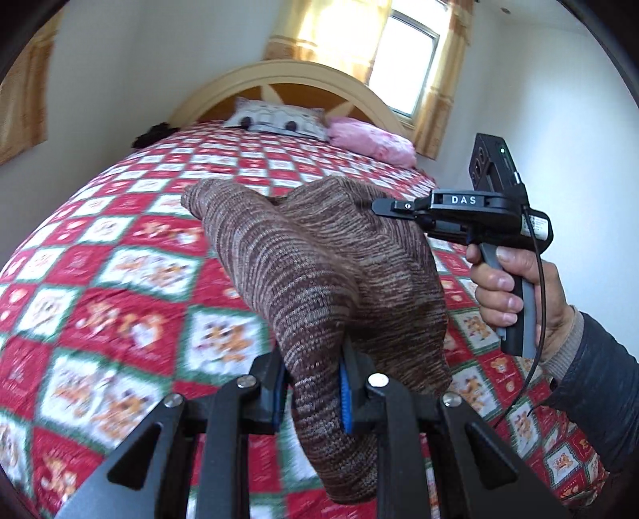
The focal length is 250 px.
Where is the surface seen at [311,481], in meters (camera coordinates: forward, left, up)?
(0.141, 0.001, -0.166)

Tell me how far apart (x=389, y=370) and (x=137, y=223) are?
43.0cm

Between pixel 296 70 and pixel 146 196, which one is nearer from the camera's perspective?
pixel 146 196

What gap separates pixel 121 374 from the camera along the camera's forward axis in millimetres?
162

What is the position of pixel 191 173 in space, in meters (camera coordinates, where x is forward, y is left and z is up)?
(0.560, 0.324, 0.265)

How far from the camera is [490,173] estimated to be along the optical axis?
0.531 ft

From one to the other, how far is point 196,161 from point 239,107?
0.995 metres

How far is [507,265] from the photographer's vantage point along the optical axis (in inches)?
6.07

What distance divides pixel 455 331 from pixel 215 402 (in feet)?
1.162

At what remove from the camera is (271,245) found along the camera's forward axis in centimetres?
10.9

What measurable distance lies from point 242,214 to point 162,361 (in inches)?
6.75

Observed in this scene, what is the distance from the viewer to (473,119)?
5.278 feet

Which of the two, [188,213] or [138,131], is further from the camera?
[138,131]

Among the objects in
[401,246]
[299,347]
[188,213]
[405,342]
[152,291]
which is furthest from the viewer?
[188,213]

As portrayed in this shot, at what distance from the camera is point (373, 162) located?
122.2 cm

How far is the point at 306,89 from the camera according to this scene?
135.2 centimetres

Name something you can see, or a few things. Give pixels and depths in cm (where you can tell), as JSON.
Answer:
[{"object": "bed", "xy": [132, 255], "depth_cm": 28.2}, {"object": "pink pillow", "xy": [371, 142], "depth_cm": 129.7}, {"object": "brown striped knit garment", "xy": [319, 272]}, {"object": "wooden headboard", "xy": [288, 86], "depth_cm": 131.9}, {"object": "cat-face pillow", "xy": [276, 118], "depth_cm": 123.8}]

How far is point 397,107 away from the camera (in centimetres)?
160.4
